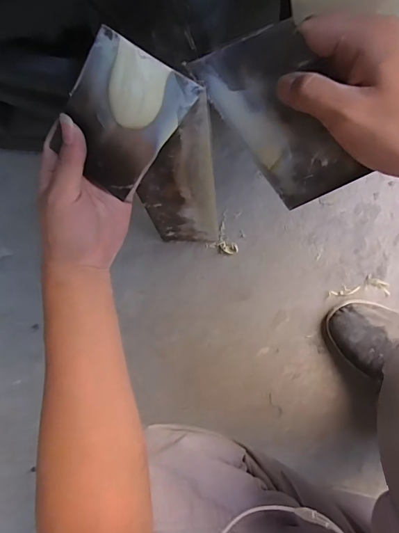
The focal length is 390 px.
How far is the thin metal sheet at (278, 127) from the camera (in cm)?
28.1
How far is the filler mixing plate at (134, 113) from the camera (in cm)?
29.3
